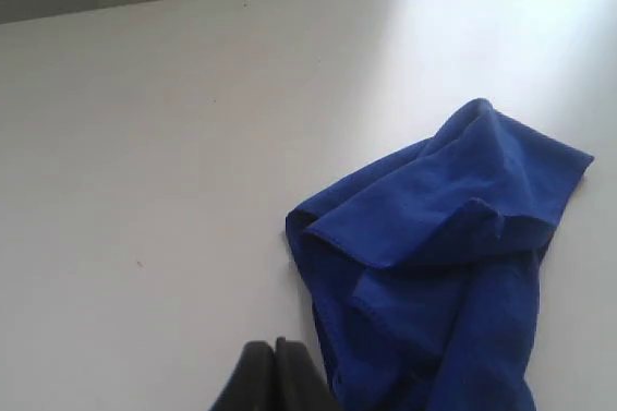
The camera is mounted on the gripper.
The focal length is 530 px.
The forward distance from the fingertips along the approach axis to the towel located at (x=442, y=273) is 20.6 centimeters.
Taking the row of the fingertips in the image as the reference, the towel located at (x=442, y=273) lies above it.
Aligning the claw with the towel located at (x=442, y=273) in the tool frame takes 10.8 centimeters to the right and 6.7 centimeters down.
